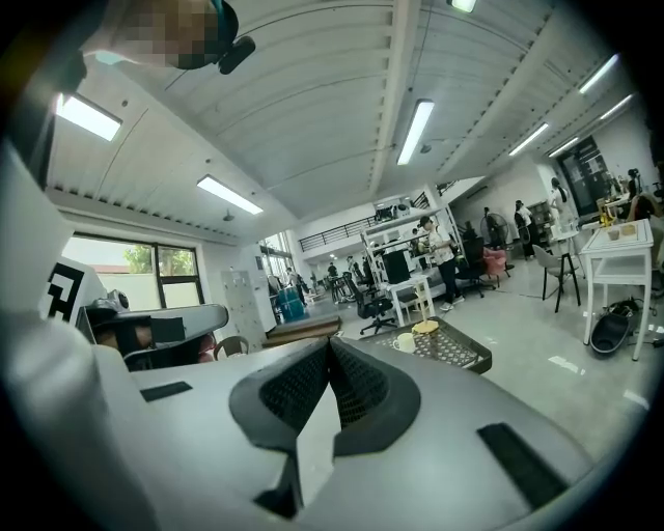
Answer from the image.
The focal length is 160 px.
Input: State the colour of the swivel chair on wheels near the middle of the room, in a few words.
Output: Black
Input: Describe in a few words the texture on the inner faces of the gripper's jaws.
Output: Small bumps in a grid
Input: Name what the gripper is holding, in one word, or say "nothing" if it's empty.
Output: Nothing
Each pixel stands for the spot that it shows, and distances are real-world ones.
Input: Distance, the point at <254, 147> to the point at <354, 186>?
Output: 218 cm.
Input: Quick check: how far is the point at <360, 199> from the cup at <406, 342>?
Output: 343 cm.
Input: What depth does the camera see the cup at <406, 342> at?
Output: 74 cm.
